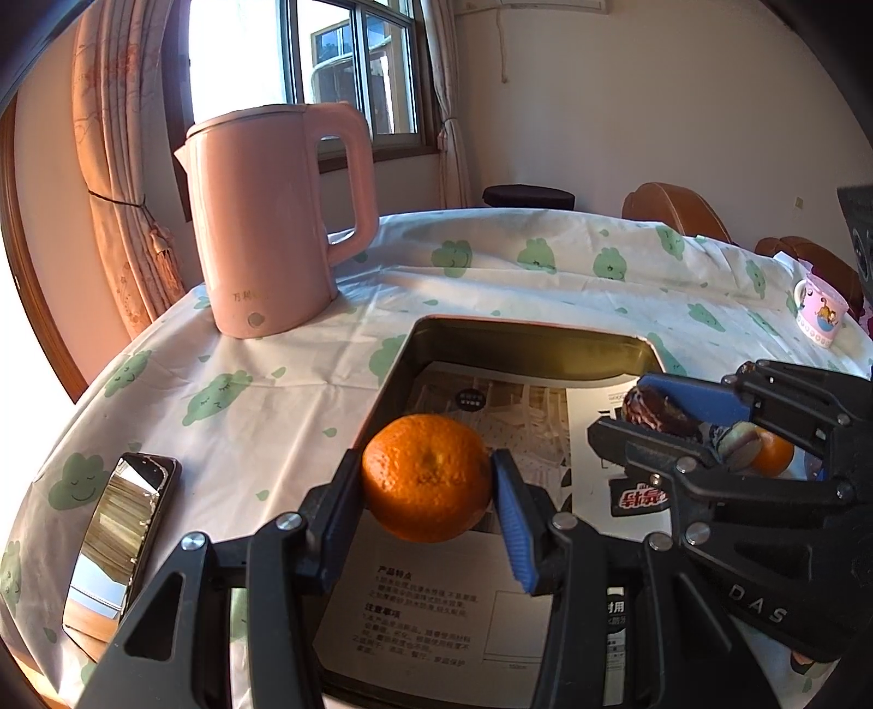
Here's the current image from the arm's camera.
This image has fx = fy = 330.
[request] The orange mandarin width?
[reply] 41 mm
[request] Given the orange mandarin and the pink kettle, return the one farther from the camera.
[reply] the pink kettle
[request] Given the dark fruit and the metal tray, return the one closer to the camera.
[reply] the dark fruit
